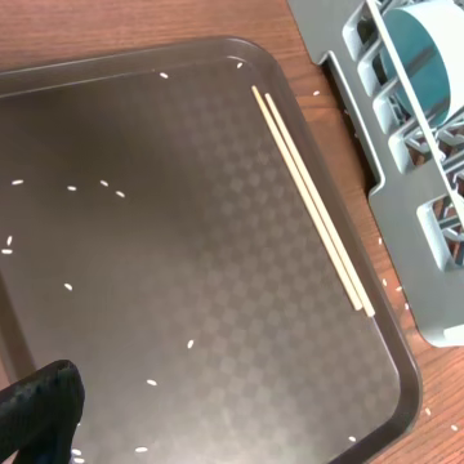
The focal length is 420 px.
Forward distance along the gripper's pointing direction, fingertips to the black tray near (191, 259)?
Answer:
236 mm.
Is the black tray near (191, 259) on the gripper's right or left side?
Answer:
Left.
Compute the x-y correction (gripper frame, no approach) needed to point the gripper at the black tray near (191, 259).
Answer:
76 mm to the left and 104 mm down.
